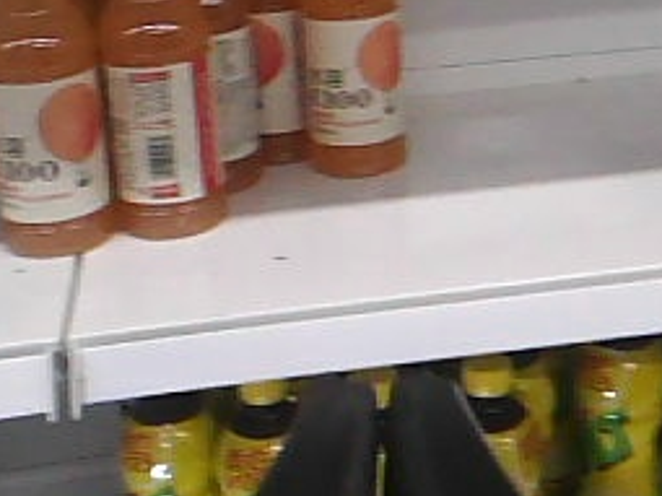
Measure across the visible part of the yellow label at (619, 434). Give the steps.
Actual size ≈ 5.1 cm
Endpoints: (581, 433), (656, 435)
Size in the image = √((656 − 581)² + (435 − 433)²) = 75 px
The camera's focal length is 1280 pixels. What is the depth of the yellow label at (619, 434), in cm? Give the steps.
Depth = focal length × actual size ÷ size in the image = 1280 × 5.1 ÷ 75 = 87.0 cm
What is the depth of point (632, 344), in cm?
85.0
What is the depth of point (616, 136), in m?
0.868
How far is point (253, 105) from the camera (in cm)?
80.5
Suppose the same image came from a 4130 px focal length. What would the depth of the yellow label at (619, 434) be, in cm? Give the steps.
Depth = focal length × actual size ÷ size in the image = 4130 × 5.1 ÷ 75 = 280.8 cm
